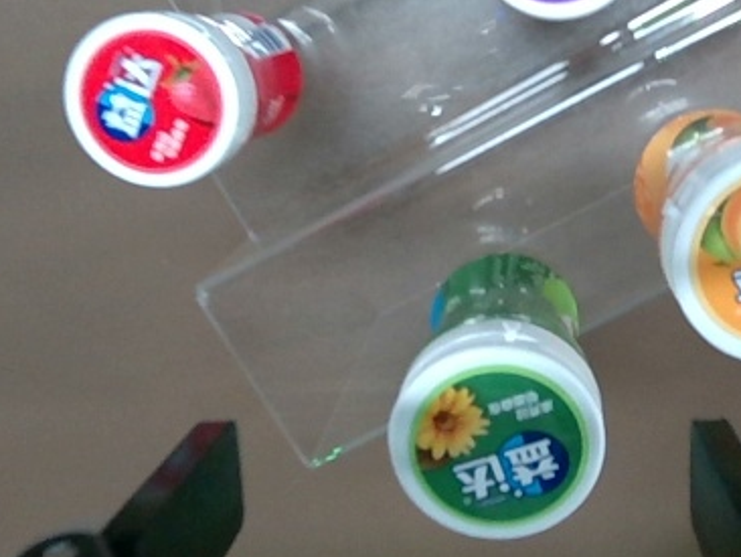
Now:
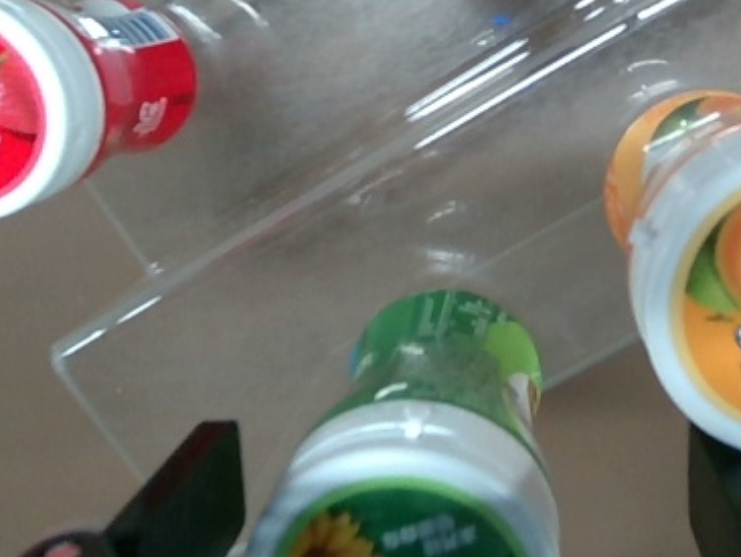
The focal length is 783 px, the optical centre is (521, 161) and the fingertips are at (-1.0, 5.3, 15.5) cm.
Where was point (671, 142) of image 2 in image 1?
[688, 149]
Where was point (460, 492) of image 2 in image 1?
[543, 376]
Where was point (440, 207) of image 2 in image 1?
[502, 190]
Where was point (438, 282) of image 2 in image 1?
[499, 247]
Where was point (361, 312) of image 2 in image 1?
[438, 269]
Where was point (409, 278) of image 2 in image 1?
[477, 244]
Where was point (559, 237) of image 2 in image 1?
[594, 216]
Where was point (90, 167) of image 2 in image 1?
[242, 147]
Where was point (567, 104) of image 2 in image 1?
[605, 116]
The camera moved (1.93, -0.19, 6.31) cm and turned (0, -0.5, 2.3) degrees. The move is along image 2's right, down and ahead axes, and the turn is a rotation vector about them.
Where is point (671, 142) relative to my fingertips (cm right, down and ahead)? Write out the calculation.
Same point in image 1: (688, 149)
Lens distortion: small, but the shift is too small to rely on once the turn is undone
Estimated depth: about 16.5 cm
Right of the camera = (x - centre x) * depth / focal length = (671 - 521) * 16.5 / 783 = 3.2 cm
Down from the camera = (y - centre y) * depth / focal length = (142 - 161) * 16.5 / 783 = -0.4 cm
From the fingertips = (right, down, depth) - fingertips = (3.2, -0.4, 16.5) - (-1.0, 5.3, 15.5) = (4.2, -5.7, 1.0) cm
Would the fingertips close on that exact spot? no
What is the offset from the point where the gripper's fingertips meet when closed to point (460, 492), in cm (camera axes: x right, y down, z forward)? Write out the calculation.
Same point in image 1: (543, 376)
Lens distortion: small
Without the rotation = (543, 376) rotated by (0, 0.5, -2.3) degrees = (558, 375)
Parallax in y = 375 - 492 = -117 px
Pixels from centre = 375 - 161 = 214 px
Depth = (focal length * move down - pixels from centre * move ahead) / parallax = (783 * (-0.19) - 214 * 6.31) / (-117) = (-148.77 - 1350.34) / (-117) = -1499.11 / (-117) = 12.8 cm
Right of the camera = (x - centre x) * depth / focal length = (460 - 521) * 12.8 / 783 = -1.0 cm
Down from the camera = (y - centre y) * depth / focal length = (492 - 161) * 12.8 / 783 = 5.4 cm
From the fingertips = (right, down, depth) - fingertips = (-1.0, 5.4, 12.8) - (-1.0, 5.3, 15.5) = (0.0, 0.1, -2.7) cm
Would the fingertips close on that exact spot? maybe
